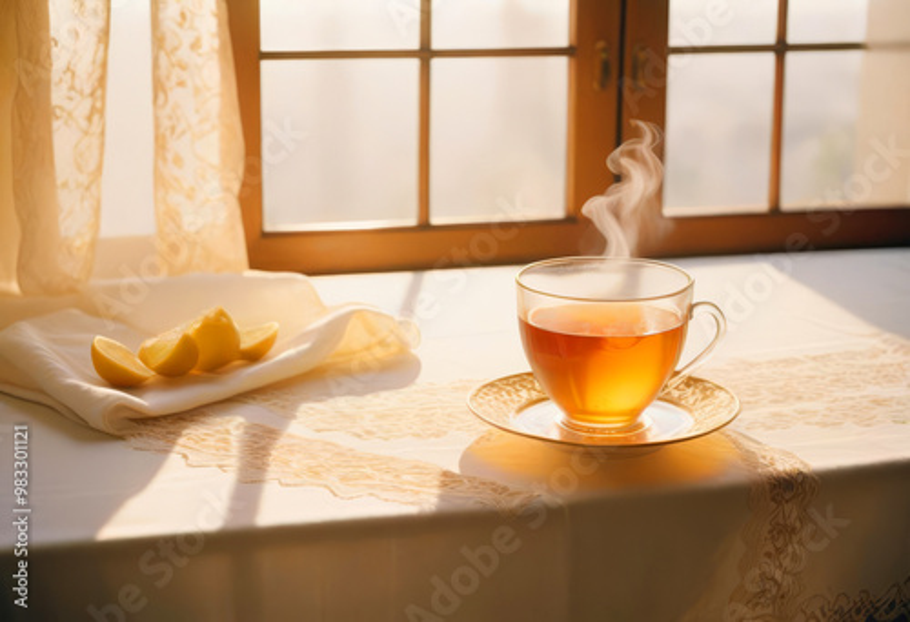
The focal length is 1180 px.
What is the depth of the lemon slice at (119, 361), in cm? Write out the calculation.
Opposite edges: (94, 337), (143, 385)
Real size ≈ 6.4 cm
Apparent size = √((143 − 94)² + (385 − 337)²) = 69 px
Distance from the camera = focal length × real size ÷ apparent size = 1180 × 6.4 ÷ 69 = 109.4 cm
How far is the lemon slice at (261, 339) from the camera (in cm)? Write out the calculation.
Opposite edges: (239, 333), (278, 333)
Real size ≈ 4.0 cm
Apparent size = 278 − 239 = 39 px
Distance from the camera = focal length × real size ÷ apparent size = 1180 × 4.0 ÷ 39 = 121.0 cm
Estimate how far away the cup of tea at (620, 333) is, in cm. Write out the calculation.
Opposite edges: (517, 324), (725, 324)
Real size ≈ 16.4 cm
Apparent size = 725 − 517 = 208 px
Distance from the camera = focal length × real size ÷ apparent size = 1180 × 16.4 ÷ 208 = 93.0 cm
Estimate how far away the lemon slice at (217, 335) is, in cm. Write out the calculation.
Opposite edges: (209, 310), (221, 368)
Real size ≈ 5.8 cm
Apparent size = √((221 − 209)² + (368 − 310)²) = 59 px
Distance from the camera = focal length × real size ÷ apparent size = 1180 × 5.8 ÷ 59 = 116.0 cm
